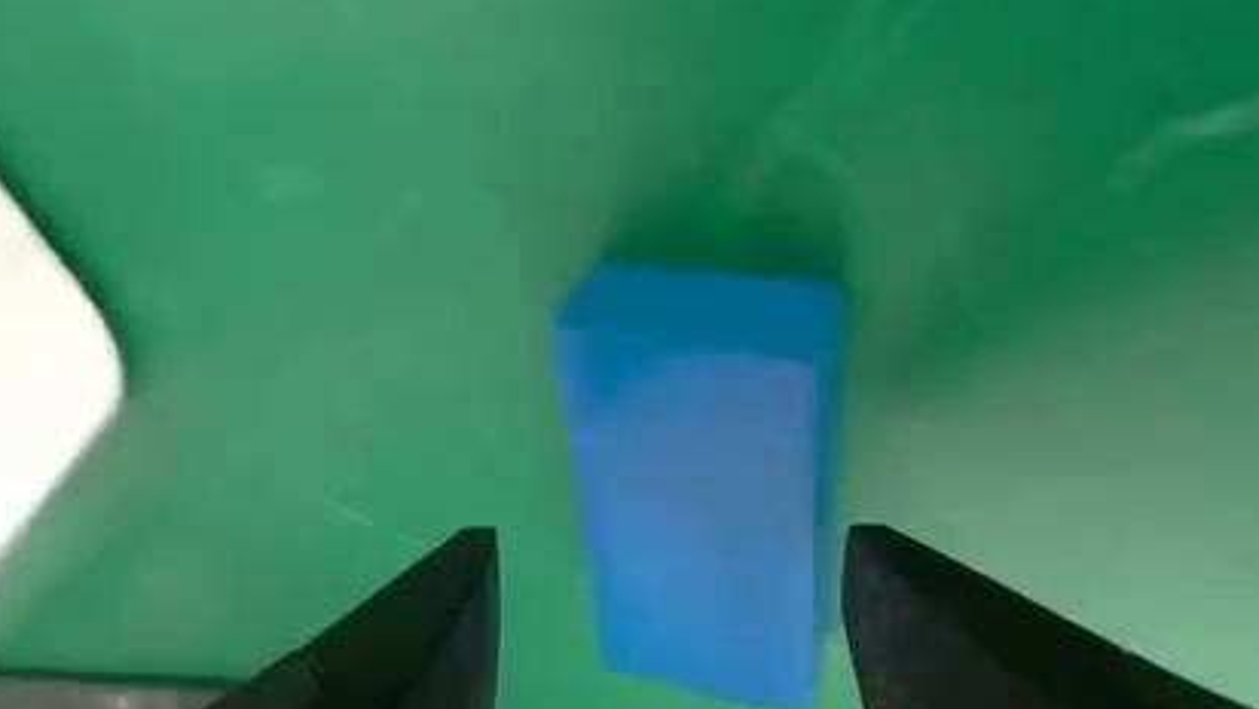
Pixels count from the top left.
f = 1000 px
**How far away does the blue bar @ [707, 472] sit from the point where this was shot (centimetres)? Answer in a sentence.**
From the viewpoint of this photo, the blue bar @ [707, 472] is 11.0 cm away.

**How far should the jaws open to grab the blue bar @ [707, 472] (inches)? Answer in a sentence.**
The estimated width of the blue bar @ [707, 472] is 1.1 in.

